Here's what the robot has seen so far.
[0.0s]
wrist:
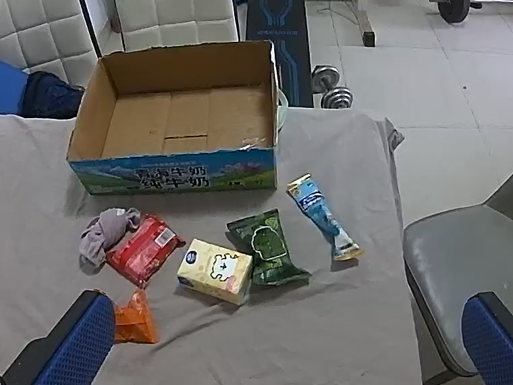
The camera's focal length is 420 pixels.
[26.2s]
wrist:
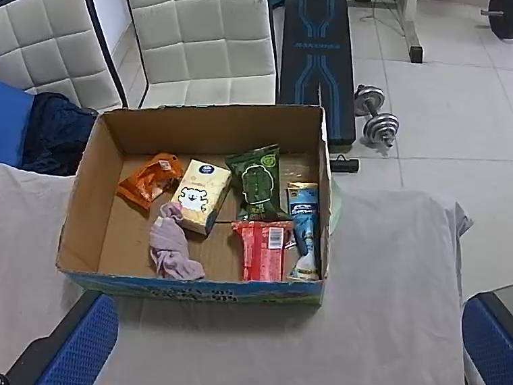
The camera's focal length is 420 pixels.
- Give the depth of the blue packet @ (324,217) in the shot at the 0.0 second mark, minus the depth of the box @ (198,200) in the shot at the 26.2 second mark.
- 8.6 cm
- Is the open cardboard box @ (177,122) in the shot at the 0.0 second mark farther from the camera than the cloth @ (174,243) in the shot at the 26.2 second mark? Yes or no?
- Yes
